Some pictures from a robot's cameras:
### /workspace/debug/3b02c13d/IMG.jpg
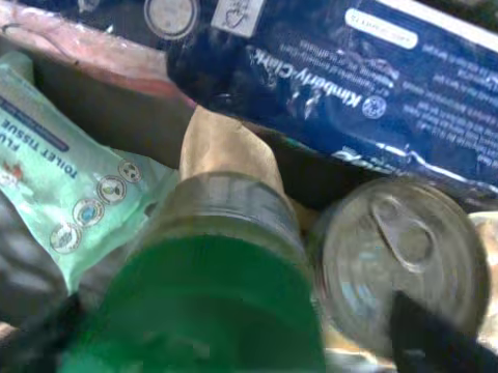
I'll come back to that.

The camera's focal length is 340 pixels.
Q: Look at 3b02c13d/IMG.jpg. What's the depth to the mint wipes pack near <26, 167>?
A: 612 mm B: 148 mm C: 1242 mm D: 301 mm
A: B
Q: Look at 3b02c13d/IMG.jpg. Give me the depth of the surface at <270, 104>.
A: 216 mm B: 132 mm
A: B
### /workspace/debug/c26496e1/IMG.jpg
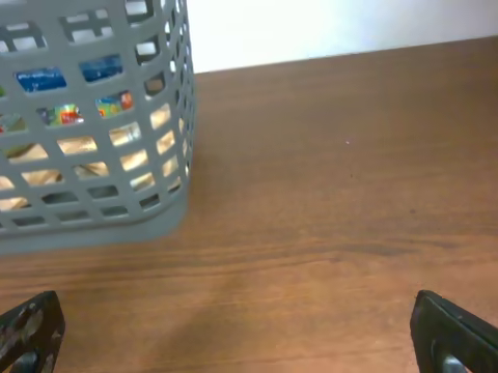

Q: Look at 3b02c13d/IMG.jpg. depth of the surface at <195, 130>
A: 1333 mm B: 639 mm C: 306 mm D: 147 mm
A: D
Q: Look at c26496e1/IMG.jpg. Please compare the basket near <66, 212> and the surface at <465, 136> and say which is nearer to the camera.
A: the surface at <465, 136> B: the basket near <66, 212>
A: B
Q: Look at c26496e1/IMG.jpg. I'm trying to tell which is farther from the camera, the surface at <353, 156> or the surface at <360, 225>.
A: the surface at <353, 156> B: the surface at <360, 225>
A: A
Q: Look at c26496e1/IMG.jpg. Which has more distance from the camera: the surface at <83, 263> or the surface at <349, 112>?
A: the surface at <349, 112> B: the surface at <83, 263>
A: A
